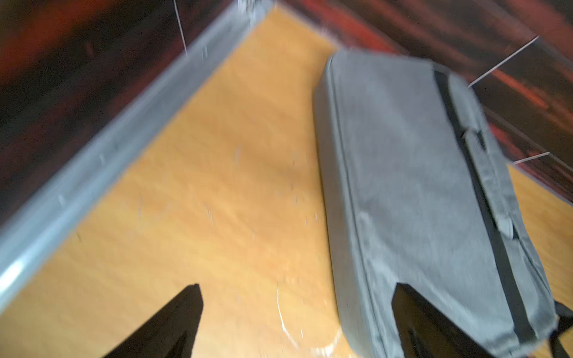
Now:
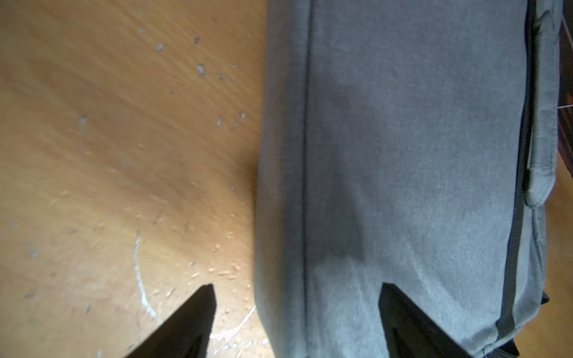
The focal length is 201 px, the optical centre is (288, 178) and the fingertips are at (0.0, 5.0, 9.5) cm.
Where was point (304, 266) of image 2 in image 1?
[367, 285]
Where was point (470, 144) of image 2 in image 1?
[442, 210]
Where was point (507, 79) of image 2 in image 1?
[452, 172]
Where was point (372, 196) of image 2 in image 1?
[392, 248]
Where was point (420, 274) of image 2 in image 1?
[432, 289]
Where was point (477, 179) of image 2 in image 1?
[454, 228]
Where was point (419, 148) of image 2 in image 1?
[412, 219]
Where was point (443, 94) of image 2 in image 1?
[417, 189]
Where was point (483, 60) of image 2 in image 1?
[433, 167]
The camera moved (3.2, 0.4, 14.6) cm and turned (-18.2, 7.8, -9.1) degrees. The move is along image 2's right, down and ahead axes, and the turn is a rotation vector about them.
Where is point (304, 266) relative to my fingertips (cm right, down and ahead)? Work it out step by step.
In image 1: (367, 285)
Lens distortion: small, but non-square pixels can throw off triangulation
Depth ≈ 10.5 cm
Right of the camera ≈ 0.8 cm
Down from the camera ≈ 4.3 cm
Offset = (right, down, depth) - fingertips = (0.8, 4.3, 10.5) - (0.0, 5.0, 9.5) = (0.8, -0.7, 1.0) cm
Would closing now pinch that exact spot? maybe
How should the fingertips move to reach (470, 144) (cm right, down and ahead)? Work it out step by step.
In image 1: (442, 210)
Lens distortion: small
Without the rotation = (442, 210) rotated by (18.2, -7.8, 9.1) degrees = (399, 165)
Disparity in x = 399 - 470 = -71 px
Pixels from centre = 399 - 288 = 111 px
Depth = (focal length * move right - pixels from centre * move ahead) / disparity = (201 * 3.2 - 111 * 14.6) / (-71) = (643.2 - 1620.6) / (-71) = -977.4 / (-71) = 13.8 cm
Right of the camera ≈ 12.6 cm
Down from the camera ≈ -2.2 cm
Offset = (right, down, depth) - fingertips = (12.6, -2.2, 13.8) - (0.0, 5.0, 9.5) = (12.6, -7.2, 4.3) cm
Would closing now pinch that exact spot? no
